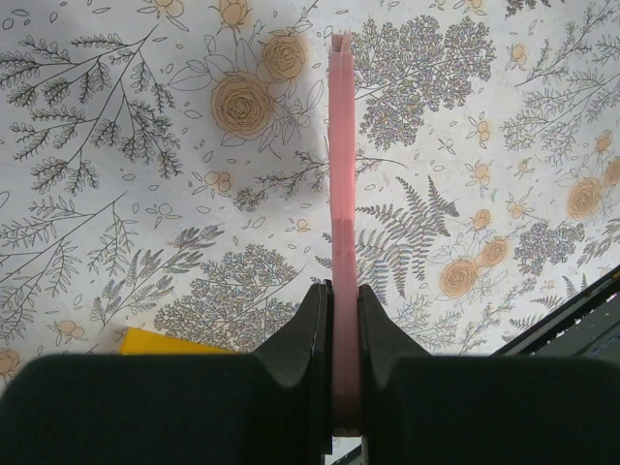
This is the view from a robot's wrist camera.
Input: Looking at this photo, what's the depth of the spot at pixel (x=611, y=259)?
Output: 418 mm
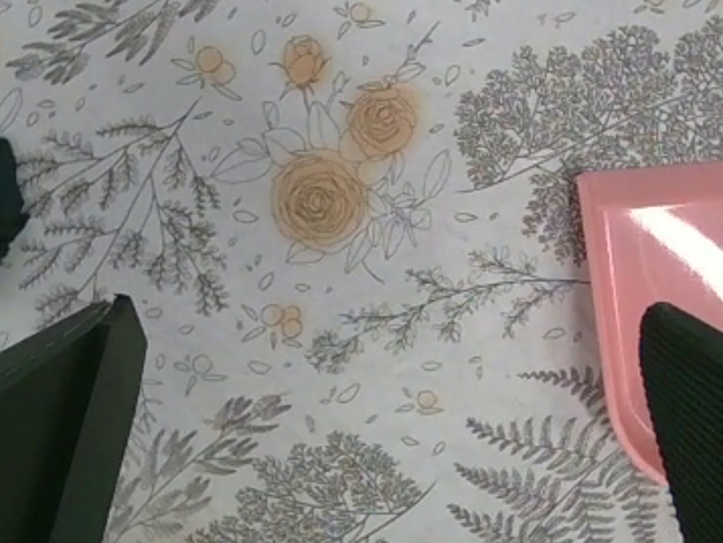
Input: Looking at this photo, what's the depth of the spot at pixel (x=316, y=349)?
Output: 365 mm
